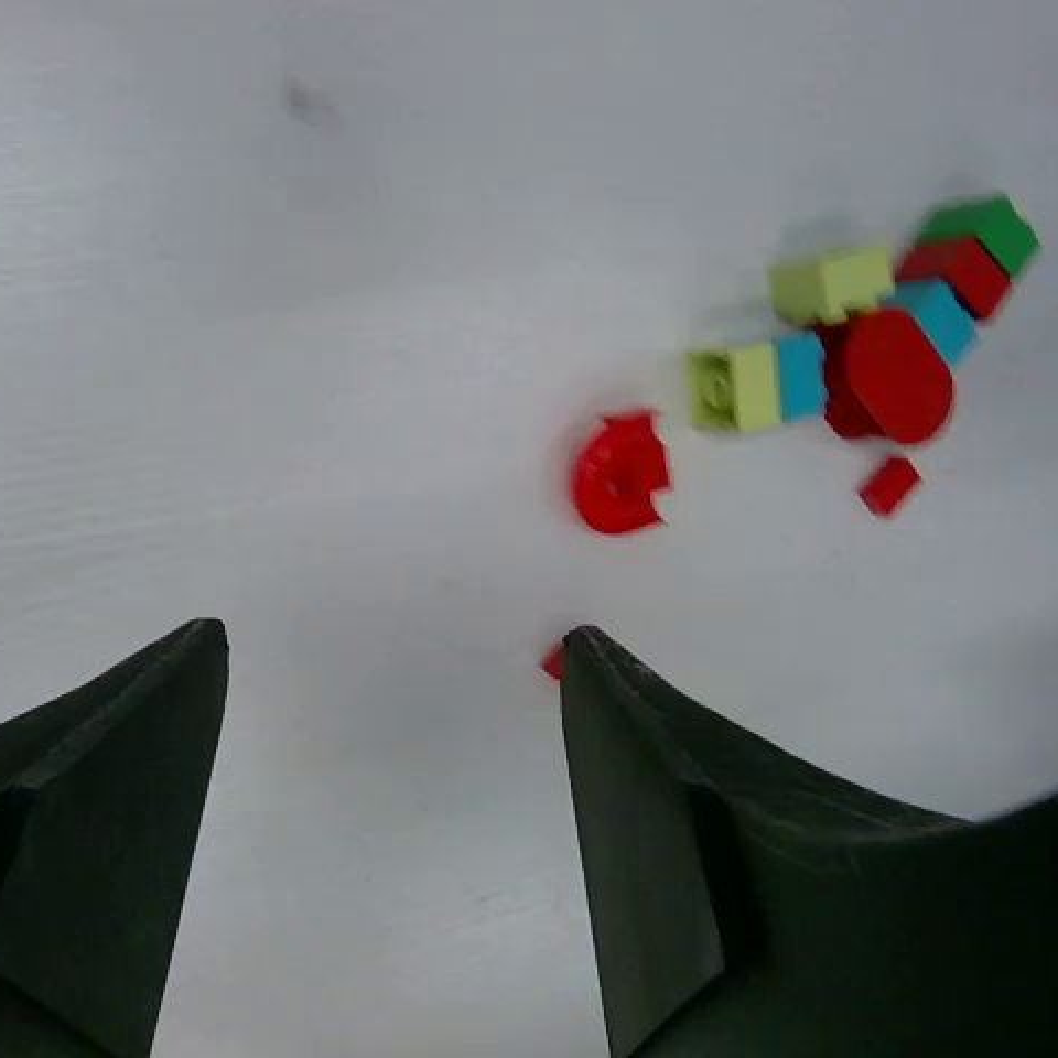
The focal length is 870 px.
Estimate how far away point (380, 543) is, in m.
0.323
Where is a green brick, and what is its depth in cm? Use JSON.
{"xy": [992, 219], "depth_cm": 34.1}
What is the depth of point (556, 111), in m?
0.314
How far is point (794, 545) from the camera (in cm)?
37.8
